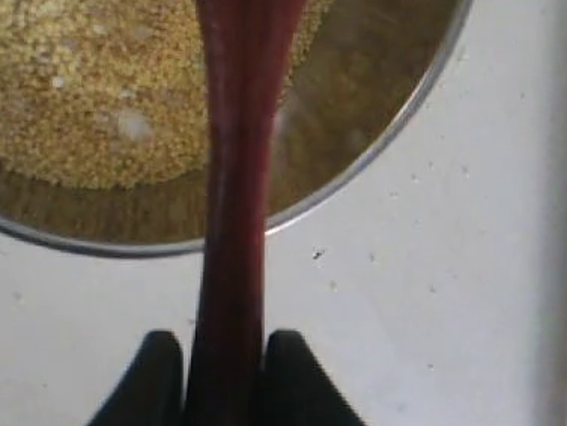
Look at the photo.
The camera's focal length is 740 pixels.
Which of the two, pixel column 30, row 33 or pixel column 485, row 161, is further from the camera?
pixel column 485, row 161

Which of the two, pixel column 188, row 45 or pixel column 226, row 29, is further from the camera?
pixel column 188, row 45

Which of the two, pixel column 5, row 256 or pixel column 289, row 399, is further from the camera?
pixel column 5, row 256

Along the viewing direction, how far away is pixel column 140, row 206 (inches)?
6.7

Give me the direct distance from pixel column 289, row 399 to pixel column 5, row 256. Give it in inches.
5.7

